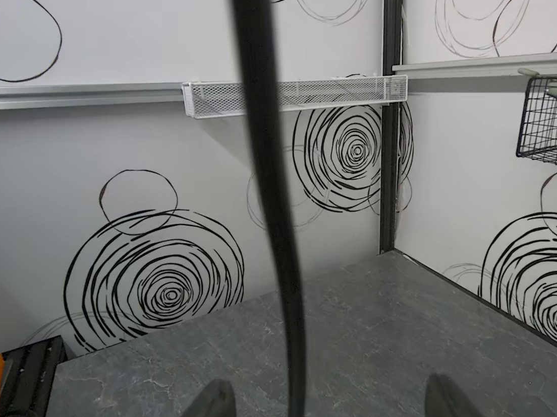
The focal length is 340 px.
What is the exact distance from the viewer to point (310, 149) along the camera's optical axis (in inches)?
30.00

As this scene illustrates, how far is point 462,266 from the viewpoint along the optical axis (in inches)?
27.78

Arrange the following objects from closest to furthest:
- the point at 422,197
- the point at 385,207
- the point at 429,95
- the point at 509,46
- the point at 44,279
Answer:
the point at 509,46, the point at 44,279, the point at 429,95, the point at 422,197, the point at 385,207

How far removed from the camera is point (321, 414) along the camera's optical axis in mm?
452

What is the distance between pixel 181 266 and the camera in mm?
717

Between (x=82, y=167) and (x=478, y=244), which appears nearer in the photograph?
(x=82, y=167)

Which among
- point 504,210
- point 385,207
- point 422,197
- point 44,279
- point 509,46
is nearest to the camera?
point 509,46

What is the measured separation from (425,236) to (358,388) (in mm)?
444

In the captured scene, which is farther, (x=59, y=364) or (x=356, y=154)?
(x=356, y=154)

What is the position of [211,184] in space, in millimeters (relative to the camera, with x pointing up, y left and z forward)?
(45, 128, 700)

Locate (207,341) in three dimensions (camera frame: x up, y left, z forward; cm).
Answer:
(-21.4, 11.7, 61.3)

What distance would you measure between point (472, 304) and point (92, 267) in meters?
0.706

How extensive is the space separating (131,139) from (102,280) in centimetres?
24.6

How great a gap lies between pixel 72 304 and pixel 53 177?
21.3 cm

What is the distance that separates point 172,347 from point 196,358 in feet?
0.180

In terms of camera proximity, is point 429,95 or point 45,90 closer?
point 45,90

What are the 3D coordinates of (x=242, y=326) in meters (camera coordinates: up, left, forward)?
(-0.200, 0.061, 0.639)

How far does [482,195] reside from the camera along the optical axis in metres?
0.637

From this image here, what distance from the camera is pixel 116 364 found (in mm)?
586

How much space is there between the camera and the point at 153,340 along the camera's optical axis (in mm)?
634

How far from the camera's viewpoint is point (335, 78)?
2.234 feet

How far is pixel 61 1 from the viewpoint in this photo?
546mm

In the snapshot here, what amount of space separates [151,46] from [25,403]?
531mm
